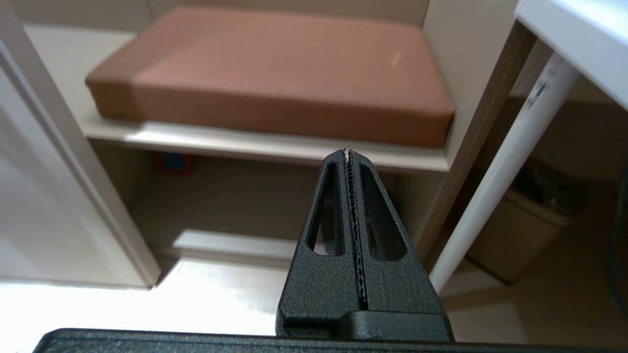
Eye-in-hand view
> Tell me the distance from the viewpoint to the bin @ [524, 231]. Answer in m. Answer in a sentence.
The depth is 0.76 m.
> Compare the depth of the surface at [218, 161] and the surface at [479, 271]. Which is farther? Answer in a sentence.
I'd go with the surface at [218, 161].
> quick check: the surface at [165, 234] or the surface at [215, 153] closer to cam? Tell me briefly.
Closer: the surface at [215, 153]
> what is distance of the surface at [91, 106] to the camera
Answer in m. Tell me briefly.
Somewhere near 0.66 m.
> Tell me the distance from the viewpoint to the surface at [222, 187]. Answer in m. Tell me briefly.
About 0.99 m from the camera.
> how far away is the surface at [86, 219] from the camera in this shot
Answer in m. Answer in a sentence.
It's 0.63 m away.
